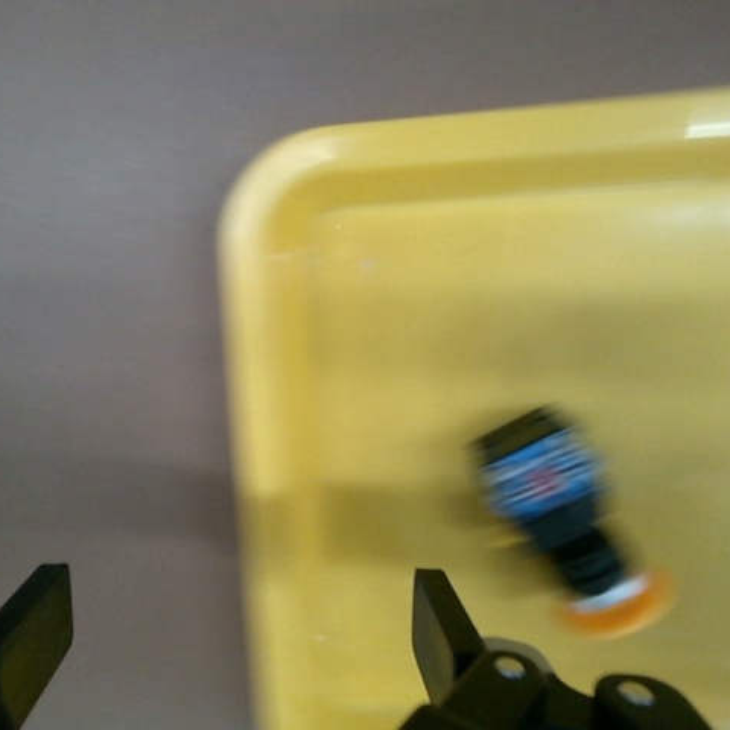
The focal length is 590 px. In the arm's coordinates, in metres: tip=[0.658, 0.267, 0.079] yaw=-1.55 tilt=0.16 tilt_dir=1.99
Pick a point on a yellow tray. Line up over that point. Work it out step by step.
Yellow tray: at (437, 277)
Where the gripper would land: (277, 504)
Offset right in the image ≈ 0.057 m
Offset up in the image ≈ 0.082 m
Image right, in the arm's axes = (cos(yaw), sin(yaw)) = (cos(-1.55), sin(-1.55)) = (0.021, -1.000)
Image up, in the arm's axes = (-sin(yaw), cos(yaw)) = (1.000, 0.021)
Move = offset right × image right + offset up × image up = 0.057 × (0.021, -1.000) + 0.082 × (1.000, 0.021) = (0.083, -0.055) m
Target = tip + move = (0.658, 0.267) + (0.083, -0.055) = (0.741, 0.212) m
Length of the move = √(0.083² + (-0.055)²) = 0.100 m
Lined up before moving (within 0.02 m)? 0.100 ≥ 0.02, so no
